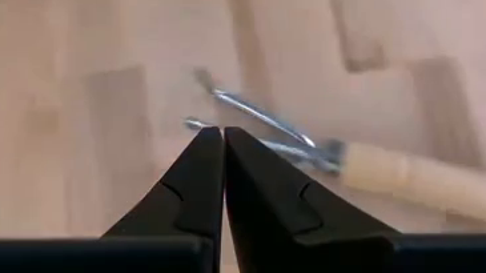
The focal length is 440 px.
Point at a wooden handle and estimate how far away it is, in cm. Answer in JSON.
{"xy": [434, 184], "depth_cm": 15.6}
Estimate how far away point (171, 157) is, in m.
0.189
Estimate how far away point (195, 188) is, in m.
0.072
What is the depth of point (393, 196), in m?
0.164
